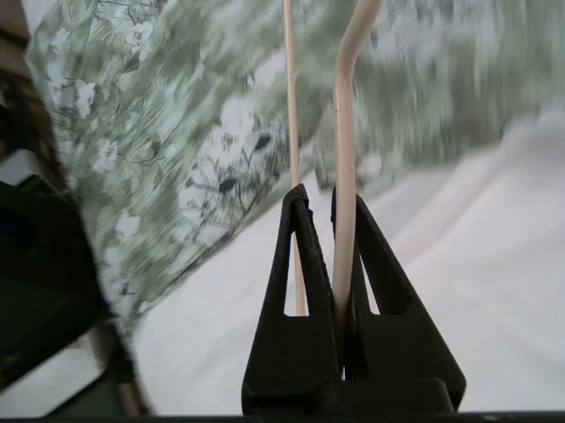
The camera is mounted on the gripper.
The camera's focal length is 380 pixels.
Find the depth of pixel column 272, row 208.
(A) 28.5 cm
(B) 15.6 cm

(A) 28.5 cm

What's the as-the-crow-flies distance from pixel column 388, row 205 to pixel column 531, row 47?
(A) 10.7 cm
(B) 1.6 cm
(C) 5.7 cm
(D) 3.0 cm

(A) 10.7 cm

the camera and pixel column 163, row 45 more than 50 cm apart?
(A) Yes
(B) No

(B) No

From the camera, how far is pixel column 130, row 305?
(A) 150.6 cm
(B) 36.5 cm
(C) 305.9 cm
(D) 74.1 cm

(B) 36.5 cm

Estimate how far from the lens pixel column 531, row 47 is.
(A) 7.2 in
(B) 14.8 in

(A) 7.2 in

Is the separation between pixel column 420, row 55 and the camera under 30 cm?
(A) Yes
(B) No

(A) Yes

